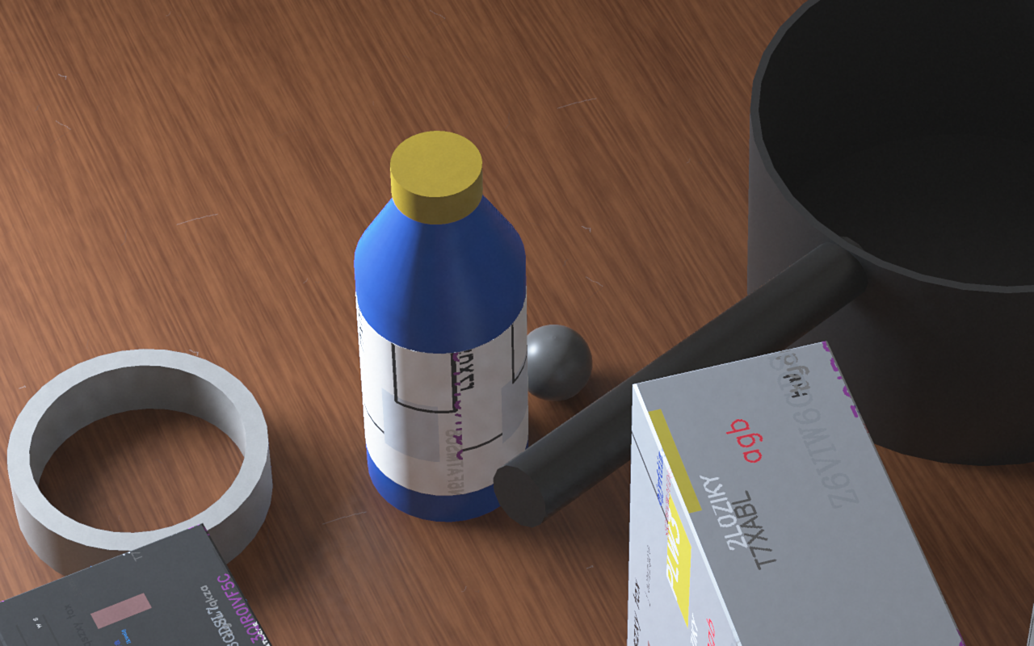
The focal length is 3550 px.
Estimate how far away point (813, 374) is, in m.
1.008
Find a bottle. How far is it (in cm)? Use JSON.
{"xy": [441, 334], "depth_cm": 117.6}
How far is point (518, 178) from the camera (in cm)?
136.1
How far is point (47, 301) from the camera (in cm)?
132.2
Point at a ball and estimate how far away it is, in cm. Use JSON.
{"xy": [557, 362], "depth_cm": 126.7}
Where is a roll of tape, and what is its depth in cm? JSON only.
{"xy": [123, 392], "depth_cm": 127.8}
